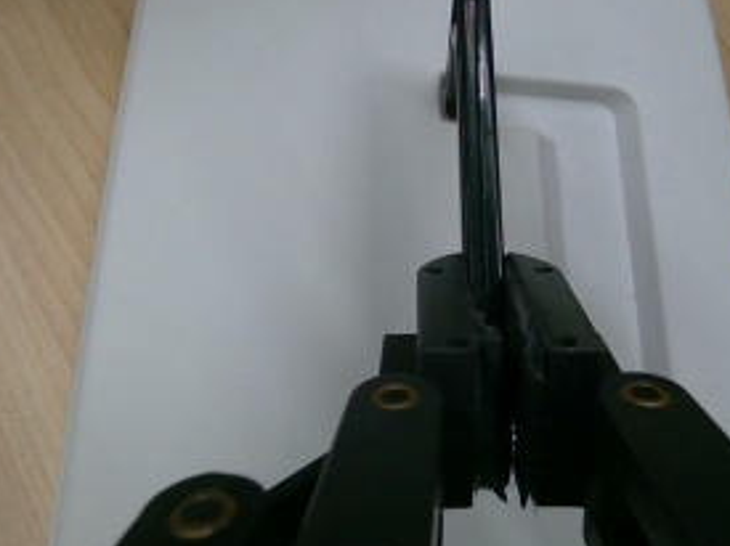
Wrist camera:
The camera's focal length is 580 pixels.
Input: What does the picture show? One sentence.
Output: A black two-jaw gripper holds a thin, dark, shiny object above a white panel with a recessed groove, with light wood grain at the edges.
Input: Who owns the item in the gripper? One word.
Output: Unknown
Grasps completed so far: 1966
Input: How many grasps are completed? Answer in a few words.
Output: 1966 grasps
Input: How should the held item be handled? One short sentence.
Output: Keep a firm, even grip on it so it doesn't slip or twist.
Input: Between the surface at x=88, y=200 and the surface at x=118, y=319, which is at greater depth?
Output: surface at x=88, y=200
